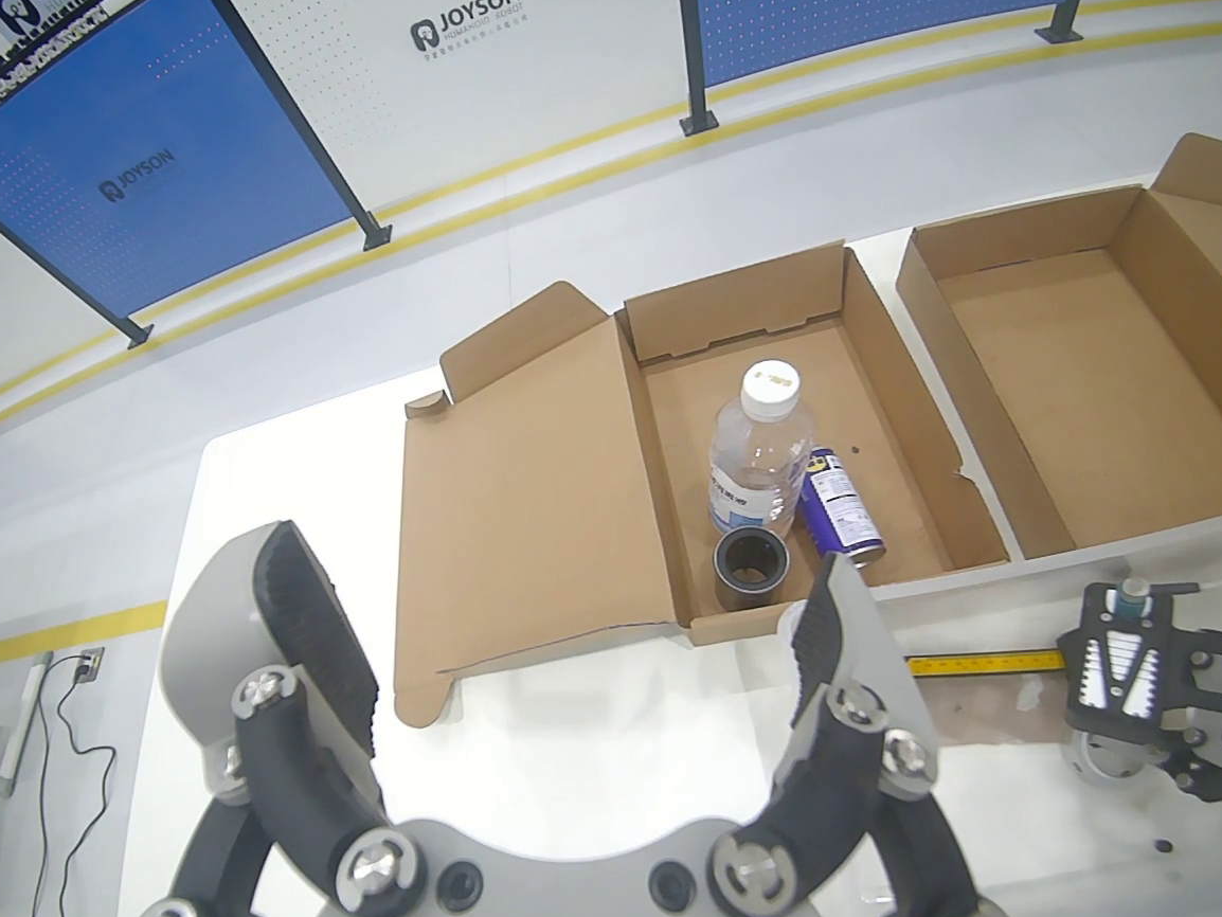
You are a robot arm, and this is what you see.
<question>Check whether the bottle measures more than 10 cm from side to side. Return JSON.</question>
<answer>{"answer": false}</answer>
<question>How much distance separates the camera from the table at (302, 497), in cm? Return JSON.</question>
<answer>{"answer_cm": 59.6}</answer>
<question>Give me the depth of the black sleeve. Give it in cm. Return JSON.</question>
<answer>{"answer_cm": 37.2}</answer>
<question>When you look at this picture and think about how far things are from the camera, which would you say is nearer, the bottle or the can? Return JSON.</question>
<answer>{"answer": "bottle"}</answer>
